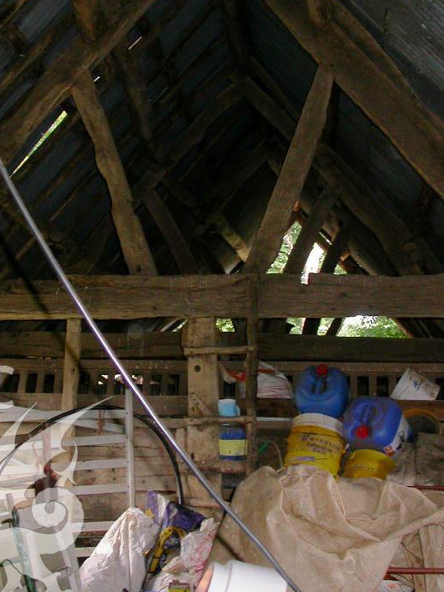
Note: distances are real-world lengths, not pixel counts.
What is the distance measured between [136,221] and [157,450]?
6.13 feet

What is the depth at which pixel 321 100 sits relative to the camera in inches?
238

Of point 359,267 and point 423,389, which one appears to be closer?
point 423,389

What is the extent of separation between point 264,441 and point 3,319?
2.38 metres

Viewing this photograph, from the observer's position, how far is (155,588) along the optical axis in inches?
210

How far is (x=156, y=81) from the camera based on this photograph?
8.08 m

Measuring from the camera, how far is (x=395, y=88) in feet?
19.2

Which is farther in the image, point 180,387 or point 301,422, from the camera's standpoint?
point 180,387

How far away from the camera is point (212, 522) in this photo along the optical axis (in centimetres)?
582

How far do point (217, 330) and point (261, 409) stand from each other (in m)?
0.82

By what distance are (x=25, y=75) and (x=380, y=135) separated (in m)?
3.04

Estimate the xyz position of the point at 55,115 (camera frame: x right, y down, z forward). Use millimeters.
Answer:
(-1411, -1525, 6888)

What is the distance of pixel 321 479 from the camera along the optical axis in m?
3.91

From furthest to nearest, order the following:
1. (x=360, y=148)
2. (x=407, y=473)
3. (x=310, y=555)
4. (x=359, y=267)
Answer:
(x=359, y=267) → (x=360, y=148) → (x=407, y=473) → (x=310, y=555)

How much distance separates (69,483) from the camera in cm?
672

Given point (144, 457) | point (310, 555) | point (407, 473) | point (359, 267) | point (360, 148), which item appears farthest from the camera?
point (359, 267)

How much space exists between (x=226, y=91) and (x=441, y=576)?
6.57 metres

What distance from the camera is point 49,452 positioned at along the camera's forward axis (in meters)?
6.87

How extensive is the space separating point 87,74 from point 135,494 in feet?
10.9

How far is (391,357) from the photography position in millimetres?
8088

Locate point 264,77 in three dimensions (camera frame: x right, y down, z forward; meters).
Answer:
(0.48, -2.48, 9.29)

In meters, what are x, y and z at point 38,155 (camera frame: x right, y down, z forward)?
(-1.56, -1.19, 6.95)

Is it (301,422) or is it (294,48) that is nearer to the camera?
(301,422)
